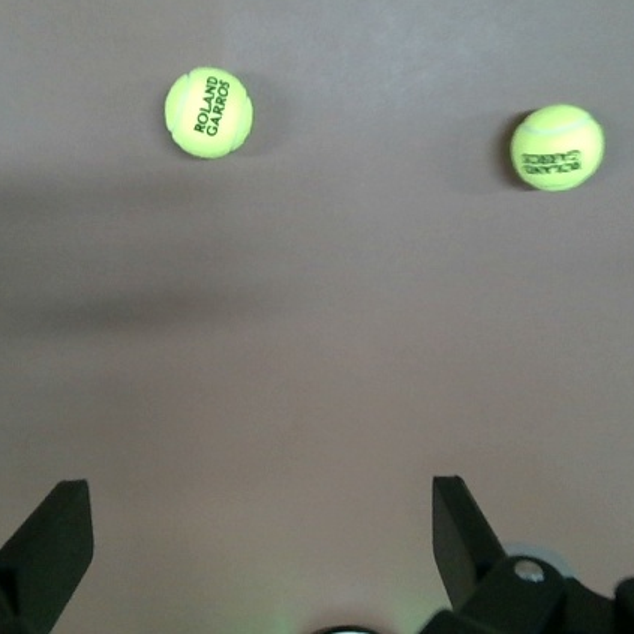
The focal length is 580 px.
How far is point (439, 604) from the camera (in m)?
0.64
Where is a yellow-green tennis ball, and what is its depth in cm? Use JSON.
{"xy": [558, 143], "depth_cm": 44.8}
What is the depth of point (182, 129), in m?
0.43
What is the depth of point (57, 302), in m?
0.53
